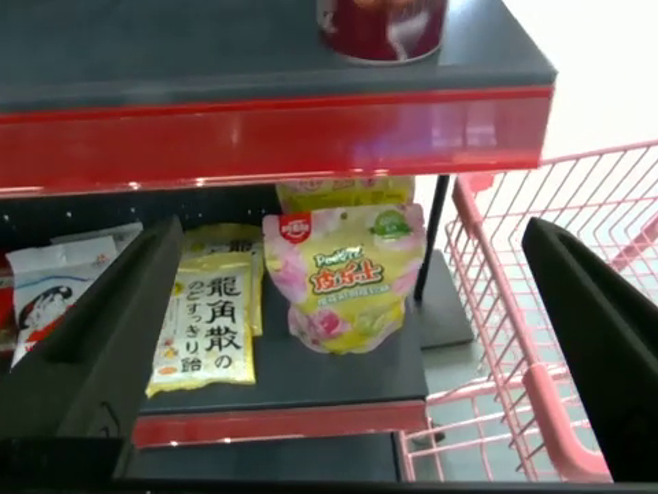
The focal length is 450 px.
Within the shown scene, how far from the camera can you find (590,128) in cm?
184.9

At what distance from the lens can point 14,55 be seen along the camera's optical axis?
22.8 cm

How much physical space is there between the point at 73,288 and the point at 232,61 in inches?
19.21

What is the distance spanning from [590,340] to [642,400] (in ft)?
0.056

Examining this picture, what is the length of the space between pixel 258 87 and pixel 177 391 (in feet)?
1.434

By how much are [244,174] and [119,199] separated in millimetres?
506

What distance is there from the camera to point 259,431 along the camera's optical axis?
20.95 inches

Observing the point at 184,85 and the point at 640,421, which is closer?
the point at 640,421

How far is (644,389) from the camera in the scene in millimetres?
80

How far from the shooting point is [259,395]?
0.532 meters

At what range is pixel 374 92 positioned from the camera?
8.17 inches

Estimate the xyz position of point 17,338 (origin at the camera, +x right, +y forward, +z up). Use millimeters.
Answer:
(-403, 564, -118)

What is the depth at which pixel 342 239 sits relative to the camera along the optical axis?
1.556ft

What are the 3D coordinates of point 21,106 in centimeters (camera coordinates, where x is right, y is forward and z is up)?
(-14.2, 20.1, 6.5)

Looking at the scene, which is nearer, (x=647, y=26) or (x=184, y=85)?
(x=184, y=85)

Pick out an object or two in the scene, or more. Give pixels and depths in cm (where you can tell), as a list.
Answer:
- pink wire cart (647,218)
- maroon can (380,28): 20.6 cm

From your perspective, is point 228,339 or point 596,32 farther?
point 596,32

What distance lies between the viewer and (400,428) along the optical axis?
0.541 m
